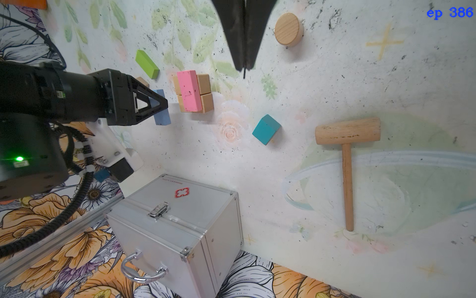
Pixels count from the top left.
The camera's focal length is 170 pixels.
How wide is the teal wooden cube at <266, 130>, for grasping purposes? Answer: roughly 40 mm
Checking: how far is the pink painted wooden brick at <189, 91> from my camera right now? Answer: roughly 278 mm
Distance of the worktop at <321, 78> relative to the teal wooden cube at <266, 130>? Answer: roughly 98 mm
